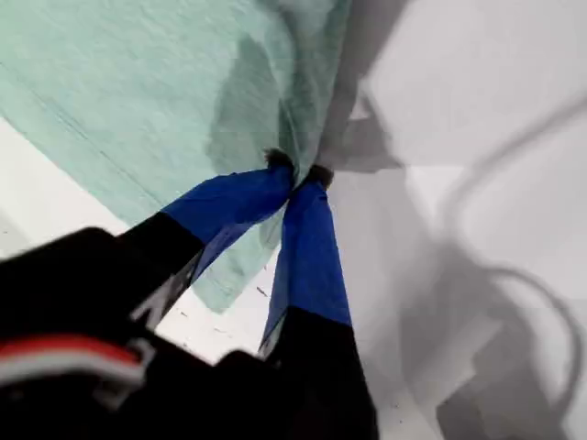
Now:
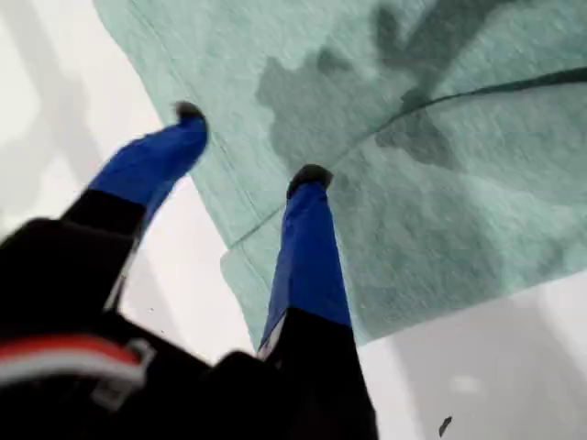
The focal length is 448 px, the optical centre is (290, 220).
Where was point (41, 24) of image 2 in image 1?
out of view
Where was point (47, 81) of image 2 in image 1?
out of view
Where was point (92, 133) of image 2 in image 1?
out of view
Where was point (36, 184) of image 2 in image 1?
out of view
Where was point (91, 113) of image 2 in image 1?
out of view
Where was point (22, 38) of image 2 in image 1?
out of view
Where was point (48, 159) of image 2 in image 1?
out of view
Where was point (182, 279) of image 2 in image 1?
[30, 201]
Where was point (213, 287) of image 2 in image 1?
[52, 194]
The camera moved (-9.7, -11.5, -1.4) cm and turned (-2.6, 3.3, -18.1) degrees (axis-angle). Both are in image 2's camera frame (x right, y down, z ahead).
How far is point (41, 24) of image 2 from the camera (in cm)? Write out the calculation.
Match in image 1: out of view, so can't triangulate
Depth ≈ 27.7 cm
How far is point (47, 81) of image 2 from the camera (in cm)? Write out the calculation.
Match in image 1: out of view, so can't triangulate
Depth ≈ 29.2 cm
